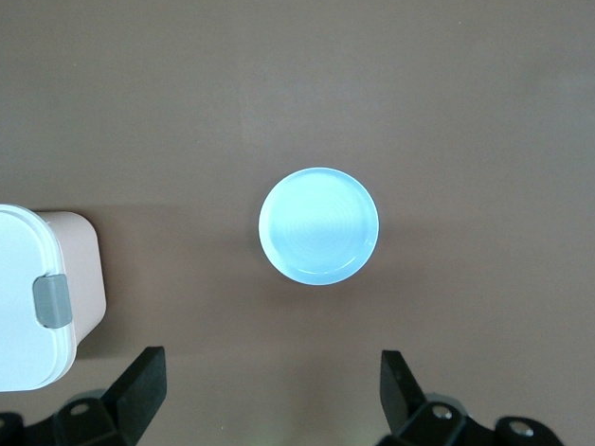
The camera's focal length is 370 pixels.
From the look of it, pixel (x=482, y=208) is 58 centimeters from the camera.
The actual distance between pixel (x=363, y=252) and pixel (x=212, y=81) is close to 35 centimeters.
From the viewpoint of this photo, pixel (x=579, y=229) is 58 centimeters away.
The straight-line distance between pixel (x=47, y=51) and pixel (x=522, y=379) is 93 centimeters.
The image puts pixel (x=235, y=346) at a depth of 62 centimeters.
The camera sees pixel (x=212, y=81) at a depth of 55 centimeters.
